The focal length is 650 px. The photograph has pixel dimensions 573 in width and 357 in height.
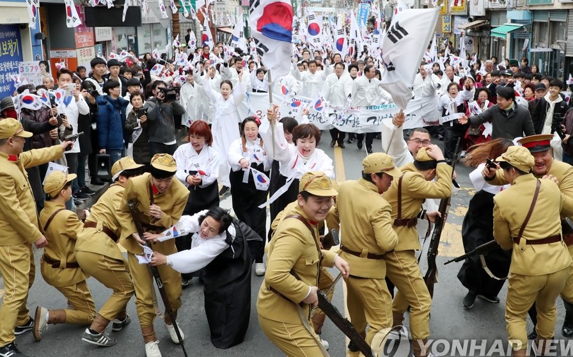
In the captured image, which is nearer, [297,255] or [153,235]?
[297,255]

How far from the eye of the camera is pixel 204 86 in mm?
12086

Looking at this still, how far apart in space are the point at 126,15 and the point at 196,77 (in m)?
7.10

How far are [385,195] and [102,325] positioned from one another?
2511 millimetres

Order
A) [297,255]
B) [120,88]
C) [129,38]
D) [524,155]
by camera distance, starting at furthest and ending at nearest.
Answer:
[129,38] > [120,88] > [524,155] > [297,255]

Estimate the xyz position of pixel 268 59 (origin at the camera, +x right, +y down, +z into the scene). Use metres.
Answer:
(-0.18, -1.16, 6.33)

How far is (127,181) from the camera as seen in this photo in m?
5.27

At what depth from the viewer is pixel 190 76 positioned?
553 inches

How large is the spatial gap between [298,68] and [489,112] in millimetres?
8570

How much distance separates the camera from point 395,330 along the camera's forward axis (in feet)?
17.5

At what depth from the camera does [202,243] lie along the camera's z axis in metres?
4.98

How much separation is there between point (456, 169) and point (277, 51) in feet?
21.9

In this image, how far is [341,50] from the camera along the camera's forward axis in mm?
20192

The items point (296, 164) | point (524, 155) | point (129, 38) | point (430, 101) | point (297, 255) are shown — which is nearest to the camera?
point (297, 255)

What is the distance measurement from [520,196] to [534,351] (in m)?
1.33

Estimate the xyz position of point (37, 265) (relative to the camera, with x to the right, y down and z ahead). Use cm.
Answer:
(-281, 98, 733)

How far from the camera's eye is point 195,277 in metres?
6.83

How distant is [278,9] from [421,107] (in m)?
8.14

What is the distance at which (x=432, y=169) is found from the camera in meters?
5.18

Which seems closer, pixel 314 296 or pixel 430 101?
pixel 314 296

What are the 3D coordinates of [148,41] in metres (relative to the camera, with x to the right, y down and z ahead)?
(-7.23, -7.20, 34.15)

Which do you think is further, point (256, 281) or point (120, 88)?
point (120, 88)

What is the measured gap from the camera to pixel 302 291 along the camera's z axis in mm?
3825
